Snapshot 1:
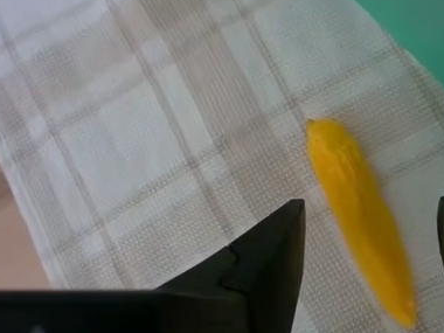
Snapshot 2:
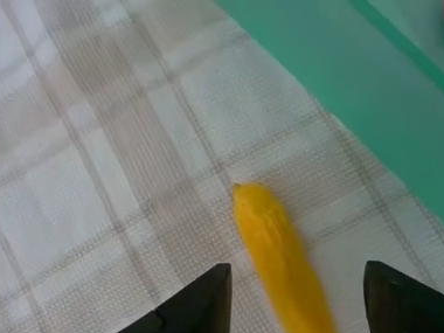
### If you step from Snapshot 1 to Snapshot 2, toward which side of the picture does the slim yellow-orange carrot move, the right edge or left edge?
Left edge.

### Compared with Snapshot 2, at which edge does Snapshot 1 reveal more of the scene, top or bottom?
Bottom.

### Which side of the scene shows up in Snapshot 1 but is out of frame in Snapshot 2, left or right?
Left.

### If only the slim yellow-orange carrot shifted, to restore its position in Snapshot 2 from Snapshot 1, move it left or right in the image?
Left.

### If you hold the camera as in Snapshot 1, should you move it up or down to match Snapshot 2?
Up.

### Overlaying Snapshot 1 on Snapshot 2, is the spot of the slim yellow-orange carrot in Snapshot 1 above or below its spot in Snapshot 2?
Above.

